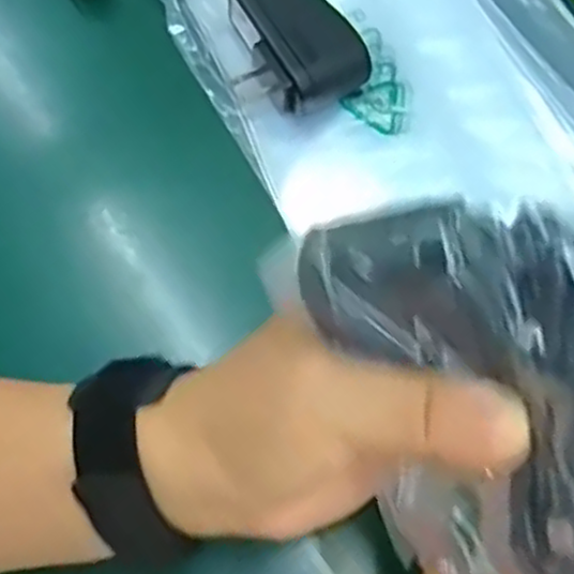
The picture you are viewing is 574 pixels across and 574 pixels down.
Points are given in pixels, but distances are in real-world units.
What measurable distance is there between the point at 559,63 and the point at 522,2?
0.127ft

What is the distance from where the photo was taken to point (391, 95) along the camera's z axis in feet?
1.266

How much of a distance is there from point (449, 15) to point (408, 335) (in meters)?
0.266

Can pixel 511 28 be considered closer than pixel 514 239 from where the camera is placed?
No

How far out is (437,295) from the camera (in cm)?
19.2

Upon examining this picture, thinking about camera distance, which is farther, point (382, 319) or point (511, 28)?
point (511, 28)

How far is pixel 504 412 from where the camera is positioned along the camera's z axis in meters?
0.196

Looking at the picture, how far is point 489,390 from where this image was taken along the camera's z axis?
0.646ft

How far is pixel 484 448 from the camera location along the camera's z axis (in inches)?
7.75

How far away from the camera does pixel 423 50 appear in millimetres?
399

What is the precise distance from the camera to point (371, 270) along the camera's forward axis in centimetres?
19.0

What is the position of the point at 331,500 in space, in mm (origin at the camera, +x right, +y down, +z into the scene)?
(12, 61, 240)

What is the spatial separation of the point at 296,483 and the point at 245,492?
1.4 centimetres

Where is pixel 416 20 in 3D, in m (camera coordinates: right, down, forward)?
(0.067, -0.138, 0.405)

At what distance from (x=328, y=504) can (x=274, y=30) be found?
22.3 centimetres

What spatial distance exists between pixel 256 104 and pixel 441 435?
222 mm

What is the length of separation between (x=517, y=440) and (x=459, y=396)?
0.016 m

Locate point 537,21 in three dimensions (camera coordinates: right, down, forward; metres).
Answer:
(0.129, -0.137, 0.409)

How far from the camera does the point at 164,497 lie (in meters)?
0.239

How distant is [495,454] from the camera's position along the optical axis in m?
0.197
